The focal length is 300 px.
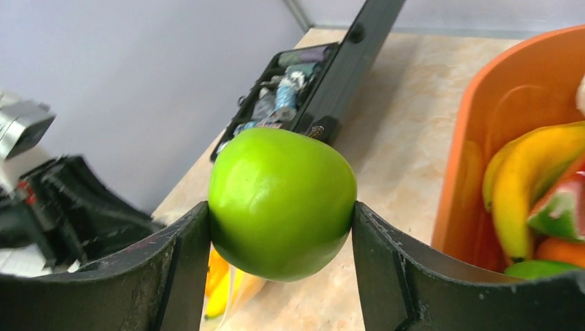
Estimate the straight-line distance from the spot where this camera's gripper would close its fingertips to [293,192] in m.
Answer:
0.032

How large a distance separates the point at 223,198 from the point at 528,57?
0.948 ft

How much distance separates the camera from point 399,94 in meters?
0.532

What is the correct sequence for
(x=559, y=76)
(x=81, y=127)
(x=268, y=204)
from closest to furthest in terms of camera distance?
1. (x=268, y=204)
2. (x=559, y=76)
3. (x=81, y=127)

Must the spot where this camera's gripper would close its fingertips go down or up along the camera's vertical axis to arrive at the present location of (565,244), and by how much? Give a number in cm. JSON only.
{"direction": "down", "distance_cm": 3.6}

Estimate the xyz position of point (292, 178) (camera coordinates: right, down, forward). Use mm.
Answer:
(0, 4, 120)

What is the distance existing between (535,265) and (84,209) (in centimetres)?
36.6

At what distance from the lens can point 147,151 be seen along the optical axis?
0.788 metres

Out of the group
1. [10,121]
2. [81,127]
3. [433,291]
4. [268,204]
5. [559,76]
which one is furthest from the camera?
[81,127]

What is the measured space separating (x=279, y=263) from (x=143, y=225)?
0.226 m

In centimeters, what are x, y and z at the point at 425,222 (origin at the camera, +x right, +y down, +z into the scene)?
(17.4, 7.1, 38.7)

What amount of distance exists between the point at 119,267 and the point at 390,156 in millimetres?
449

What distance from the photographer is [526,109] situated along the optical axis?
0.951 feet

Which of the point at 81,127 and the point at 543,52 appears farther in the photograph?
the point at 81,127

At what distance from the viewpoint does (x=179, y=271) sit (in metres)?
0.091

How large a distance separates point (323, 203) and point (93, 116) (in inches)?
29.69

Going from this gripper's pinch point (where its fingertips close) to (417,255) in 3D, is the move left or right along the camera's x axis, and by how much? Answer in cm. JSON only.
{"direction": "right", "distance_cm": 3.9}

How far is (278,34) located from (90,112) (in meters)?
0.534

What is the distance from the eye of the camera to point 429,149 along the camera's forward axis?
440 mm

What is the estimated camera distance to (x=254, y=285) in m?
0.394

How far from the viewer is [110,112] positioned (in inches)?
27.80

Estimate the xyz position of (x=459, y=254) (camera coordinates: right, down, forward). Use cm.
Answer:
(13.6, 7.0, 24.0)

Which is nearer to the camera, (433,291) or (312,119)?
(433,291)

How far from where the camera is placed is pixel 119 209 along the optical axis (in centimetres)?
29.1

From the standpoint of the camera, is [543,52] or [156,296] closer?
[156,296]

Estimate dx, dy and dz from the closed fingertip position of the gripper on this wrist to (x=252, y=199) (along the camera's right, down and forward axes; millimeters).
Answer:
(-12, -8, -30)

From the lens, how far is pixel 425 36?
1.877ft
